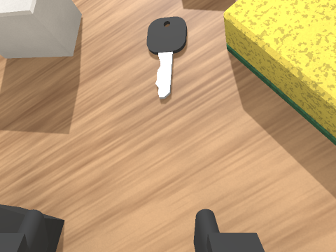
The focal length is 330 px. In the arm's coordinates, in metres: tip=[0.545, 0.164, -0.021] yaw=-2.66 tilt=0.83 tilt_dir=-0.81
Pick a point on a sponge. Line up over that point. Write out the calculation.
Sponge: at (302, 58)
Where the gripper would land if lowered straight down: (132, 229)
Error right in the image ≈ 0.083 m
Error up in the image ≈ 0.065 m
Image right, in the arm's axes = (cos(yaw), sin(yaw)) = (cos(-2.66), sin(-2.66)) = (-0.886, -0.463)
Image up, in the arm's axes = (-sin(yaw), cos(yaw)) = (0.463, -0.886)
Move = error right × image right + error up × image up = 0.083 × (-0.886, -0.463) + 0.065 × (0.463, -0.886) = (-0.043, -0.096) m
Target = tip + move = (0.545, 0.164) + (-0.043, -0.096) = (0.502, 0.068) m
Distance to move = √((-0.043)² + (-0.096)²) = 0.105 m
Lined up already (within 0.02 m)? 0.105 ≥ 0.02, so no
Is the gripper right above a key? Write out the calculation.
Key: at (166, 47)
Where the gripper would land if lowered straight down: (132, 229)
Error right in the image ≈ 0.021 m
Error up in the image ≈ 0.100 m
Image right, in the arm's axes = (cos(yaw), sin(yaw)) = (cos(-2.66), sin(-2.66)) = (-0.886, -0.463)
Image up, in the arm's axes = (-sin(yaw), cos(yaw)) = (0.463, -0.886)
Move = error right × image right + error up × image up = 0.021 × (-0.886, -0.463) + 0.100 × (0.463, -0.886) = (0.028, -0.098) m
Target = tip + move = (0.545, 0.164) + (0.028, -0.098) = (0.573, 0.066) m
Distance to move = √(0.028² + (-0.098)²) = 0.102 m
Lined up (within 0.02 m)? 0.102 ≥ 0.02, so no
